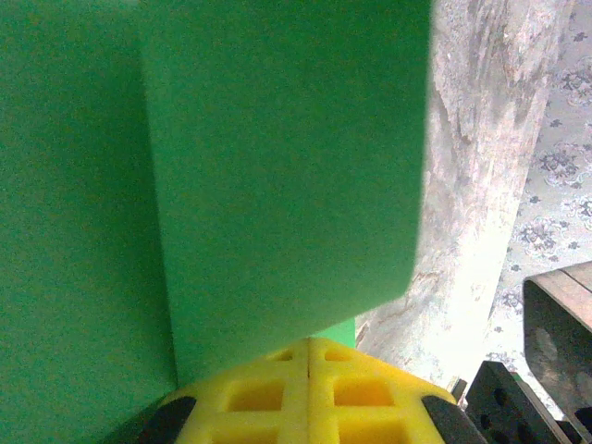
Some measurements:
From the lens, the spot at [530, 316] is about 0.117 meters away.
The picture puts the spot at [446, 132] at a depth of 0.156 meters.
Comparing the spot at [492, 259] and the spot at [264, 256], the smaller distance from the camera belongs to the spot at [264, 256].
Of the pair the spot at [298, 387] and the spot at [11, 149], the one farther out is the spot at [298, 387].
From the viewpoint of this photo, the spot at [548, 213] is 0.559 meters away.
